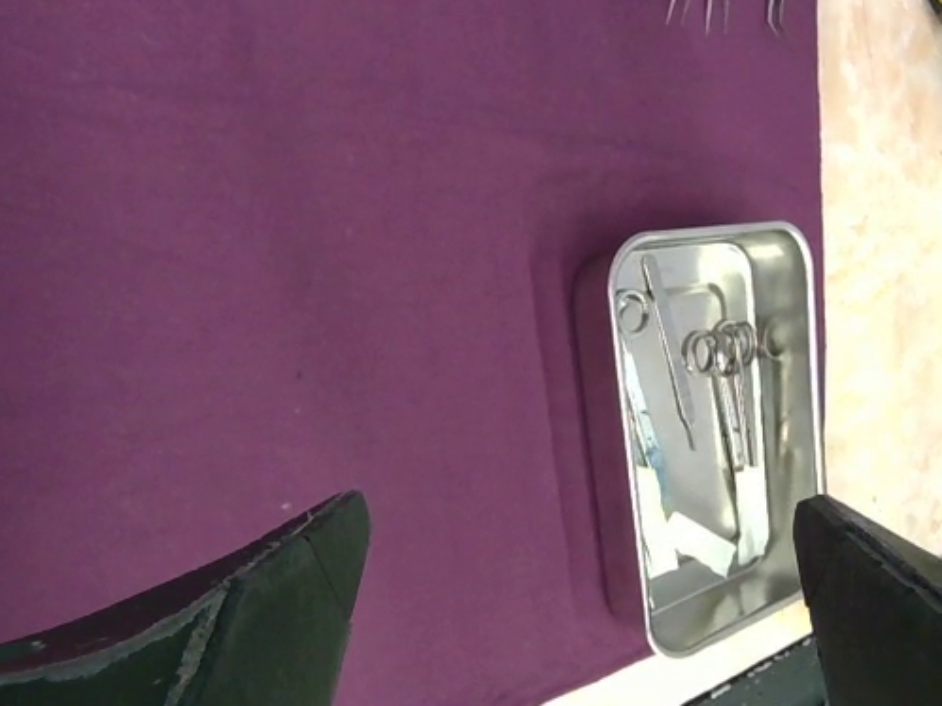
[request] If the end effector travels 53 centimetres straight along where it's pointed, does it stop short of the thin metal instrument seen at (663, 314)?
Options: Yes | No
[reply] No
[request] Is the gap between the fingertips and the shiny steel tray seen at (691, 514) smaller than 80 centimetres?
Options: Yes | No
[reply] Yes
[request] Exercise: find the lateral displacement from the fingertips to the thin metal instrument seen at (663, 314).
Options: left by 5 centimetres | right by 5 centimetres
[reply] right by 5 centimetres
